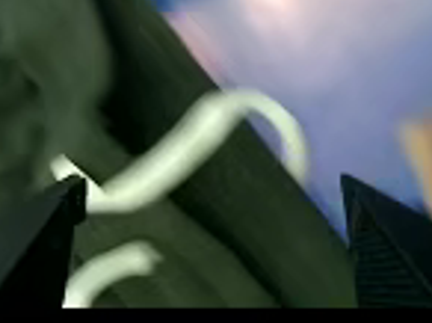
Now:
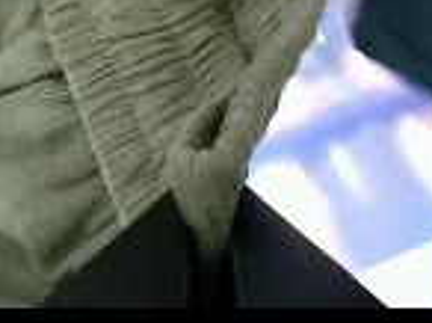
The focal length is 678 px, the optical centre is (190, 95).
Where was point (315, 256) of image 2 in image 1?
on the gripper
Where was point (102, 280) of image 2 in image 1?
on the gripper
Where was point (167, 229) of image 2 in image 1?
on the gripper
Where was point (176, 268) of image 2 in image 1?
on the gripper
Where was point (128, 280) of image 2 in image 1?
on the gripper
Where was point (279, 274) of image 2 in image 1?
on the gripper
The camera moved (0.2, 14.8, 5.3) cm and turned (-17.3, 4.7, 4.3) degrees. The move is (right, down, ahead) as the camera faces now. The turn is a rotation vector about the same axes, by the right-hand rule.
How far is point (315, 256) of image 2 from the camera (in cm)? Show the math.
In image 1: it moves with the camera, so can't triangulate
Depth by eye ~ 12.6 cm
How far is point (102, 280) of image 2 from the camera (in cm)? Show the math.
In image 1: it moves with the camera, so can't triangulate
Depth by eye ~ 10.6 cm
